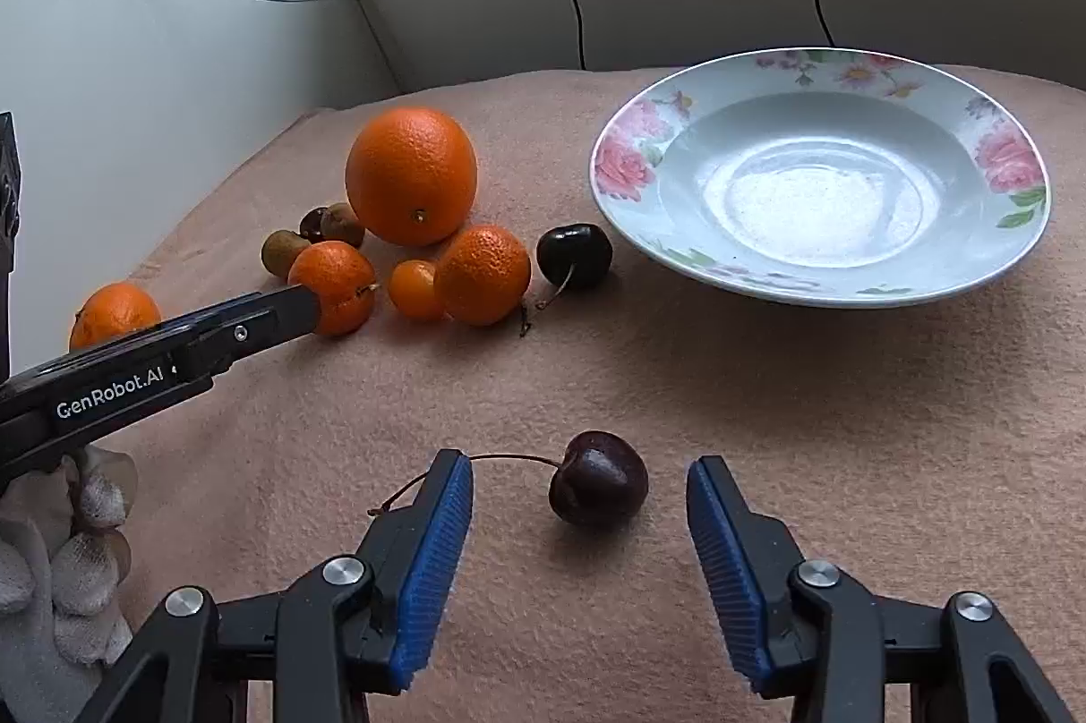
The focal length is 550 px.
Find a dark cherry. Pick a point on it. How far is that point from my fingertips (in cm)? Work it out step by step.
Where the fingertips would meet: pixel (578, 479), depth ≈ 12.9 cm
Dark cherry: pixel (602, 479), depth ≈ 12.7 cm
Forward = object depth − fingertip depth = 12.7 − 12.9 = -0.2 cm
Right of the fingertips ≈ 0.6 cm
Down from the fingertips ≈ -0.1 cm
Total distance = √(forward² + right² + down²) = √((-0.2)² + 0.6² + (-0.1)²) = 0.6 cm
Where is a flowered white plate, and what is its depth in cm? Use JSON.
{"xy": [790, 175], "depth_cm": 21.4}
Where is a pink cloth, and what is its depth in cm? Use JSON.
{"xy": [944, 479], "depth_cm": 11.6}
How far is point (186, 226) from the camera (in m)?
0.392
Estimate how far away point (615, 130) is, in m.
0.221
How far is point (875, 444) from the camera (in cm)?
12.9
